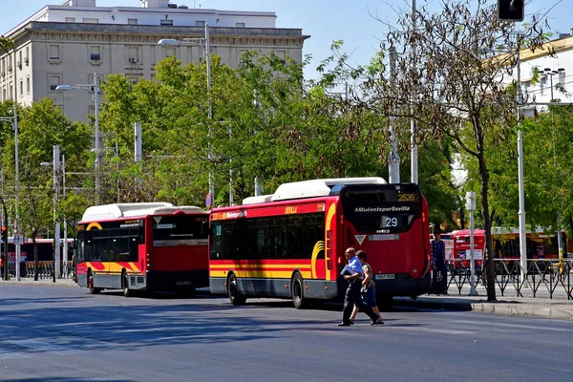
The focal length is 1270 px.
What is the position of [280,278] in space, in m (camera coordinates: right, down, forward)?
(-0.16, 2.22, 32.28)

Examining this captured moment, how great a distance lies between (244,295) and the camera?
35.1m

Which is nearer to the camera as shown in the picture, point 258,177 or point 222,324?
point 222,324

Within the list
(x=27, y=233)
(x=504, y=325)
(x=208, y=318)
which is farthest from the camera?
(x=27, y=233)

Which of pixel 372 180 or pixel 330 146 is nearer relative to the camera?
pixel 372 180

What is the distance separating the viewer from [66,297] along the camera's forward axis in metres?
43.4

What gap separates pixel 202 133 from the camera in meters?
45.9

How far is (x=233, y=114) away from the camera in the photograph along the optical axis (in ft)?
151

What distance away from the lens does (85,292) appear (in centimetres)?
4847

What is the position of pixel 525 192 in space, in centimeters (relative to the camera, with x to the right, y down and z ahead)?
(1139, 7, 6066)

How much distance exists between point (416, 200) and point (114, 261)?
16342 mm

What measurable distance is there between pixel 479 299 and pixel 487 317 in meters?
5.21

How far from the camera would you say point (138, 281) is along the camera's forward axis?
1615 inches

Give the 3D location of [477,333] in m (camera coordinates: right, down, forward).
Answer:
(3.19, 2.39, 21.31)

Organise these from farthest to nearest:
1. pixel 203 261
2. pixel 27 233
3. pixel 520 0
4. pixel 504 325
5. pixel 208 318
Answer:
pixel 27 233, pixel 203 261, pixel 208 318, pixel 504 325, pixel 520 0

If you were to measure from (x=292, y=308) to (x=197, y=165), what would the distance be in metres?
16.0

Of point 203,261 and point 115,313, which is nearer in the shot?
point 115,313

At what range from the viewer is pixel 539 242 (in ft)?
255

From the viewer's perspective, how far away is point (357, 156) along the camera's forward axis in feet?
140

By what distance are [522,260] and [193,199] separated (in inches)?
956

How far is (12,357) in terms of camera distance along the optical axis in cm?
1892

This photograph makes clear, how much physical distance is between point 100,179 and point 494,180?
19937 mm

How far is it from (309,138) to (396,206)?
11.8m
